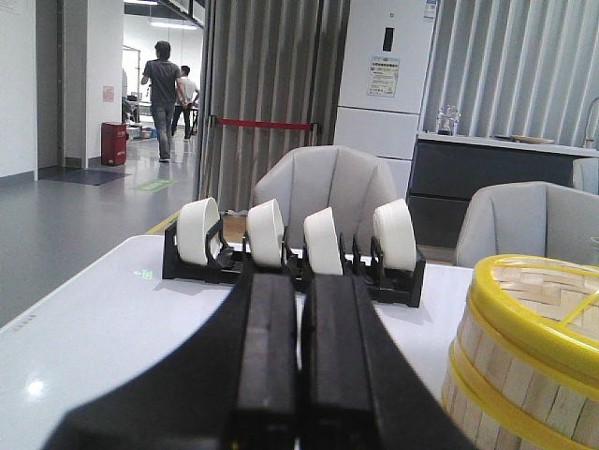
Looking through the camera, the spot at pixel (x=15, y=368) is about 45.2 cm away.
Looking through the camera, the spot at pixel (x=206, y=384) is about 7.2 cm away.
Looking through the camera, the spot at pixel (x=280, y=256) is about 71.2 cm away.
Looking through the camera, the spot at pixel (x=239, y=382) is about 7.4 cm away.
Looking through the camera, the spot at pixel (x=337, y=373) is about 7.9 cm away.
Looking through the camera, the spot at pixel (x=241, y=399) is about 7.2 cm away.
